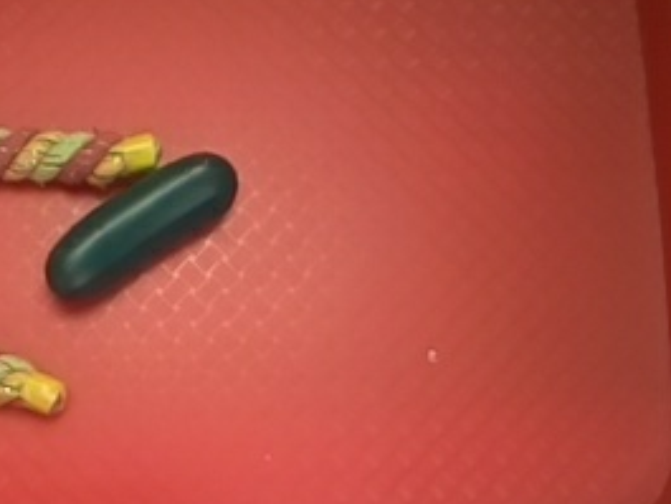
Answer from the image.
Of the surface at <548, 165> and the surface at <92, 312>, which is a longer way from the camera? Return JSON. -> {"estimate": "surface at <548, 165>"}
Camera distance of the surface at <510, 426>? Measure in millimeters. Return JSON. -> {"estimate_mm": 311}
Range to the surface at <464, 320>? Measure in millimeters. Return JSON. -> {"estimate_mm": 316}
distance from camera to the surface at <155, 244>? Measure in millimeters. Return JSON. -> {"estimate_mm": 284}
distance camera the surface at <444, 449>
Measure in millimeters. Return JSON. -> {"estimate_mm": 303}
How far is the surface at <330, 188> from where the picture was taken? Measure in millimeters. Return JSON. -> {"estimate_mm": 316}
